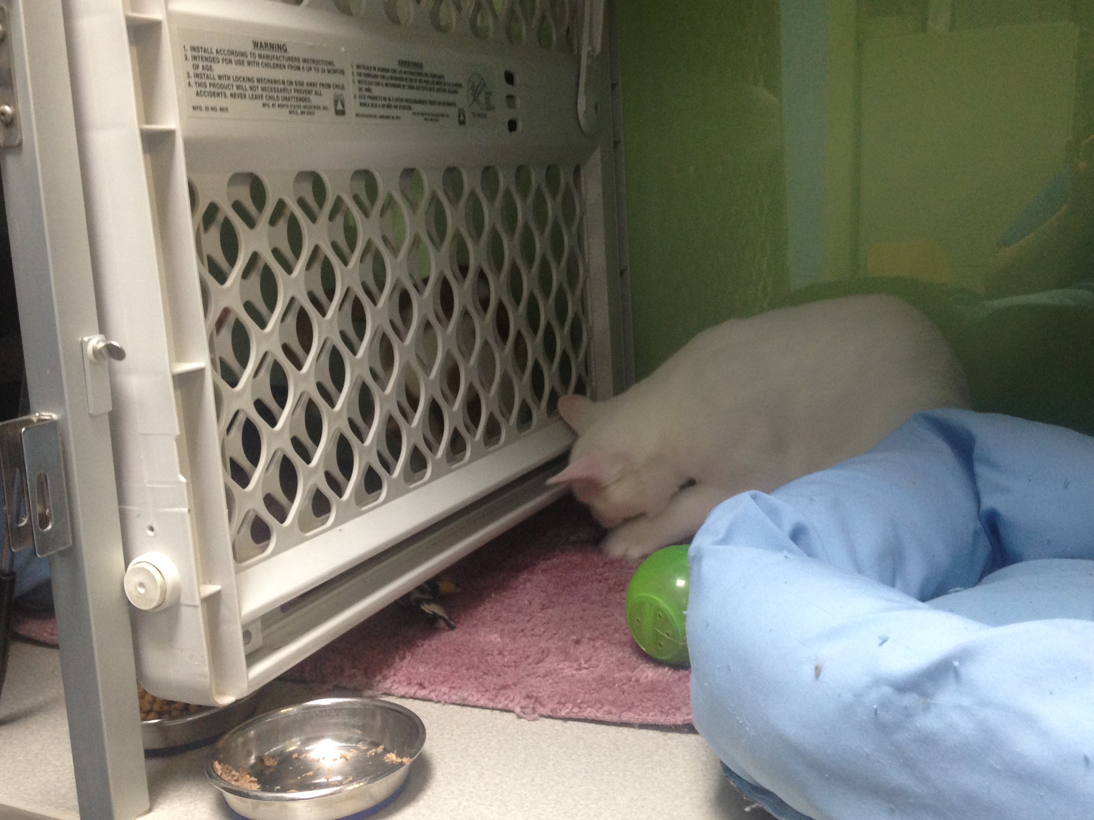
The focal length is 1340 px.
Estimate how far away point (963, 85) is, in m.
1.202
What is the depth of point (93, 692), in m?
0.818
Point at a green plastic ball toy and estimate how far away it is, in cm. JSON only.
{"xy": [661, 605], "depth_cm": 98.9}
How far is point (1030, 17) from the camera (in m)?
1.173
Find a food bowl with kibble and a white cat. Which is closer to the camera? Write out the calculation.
Food bowl with kibble: at (315, 763), depth ≈ 90.3 cm
White cat: at (752, 413), depth ≈ 120.6 cm
Compare the depths: 90.3 < 120.6
Closer to the camera: food bowl with kibble
